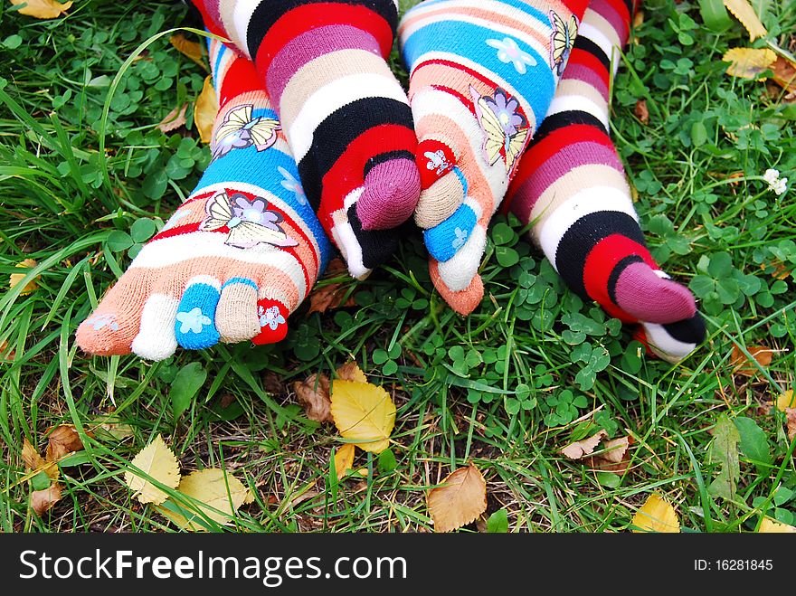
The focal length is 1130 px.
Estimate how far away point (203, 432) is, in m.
0.560
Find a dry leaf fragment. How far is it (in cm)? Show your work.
Position in the image: (211, 496)
Opposite edges: (165, 515), (242, 485)
Size in pixels = sqrt((242 - 165)**2 + (515 - 485)**2) = 83 px
True size ~ 4.0 cm
Distance from the camera = focal length * true size / size in pixels = 1130 * 4.0 / 83 = 54.5 cm
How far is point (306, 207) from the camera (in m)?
0.547
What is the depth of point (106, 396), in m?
0.558
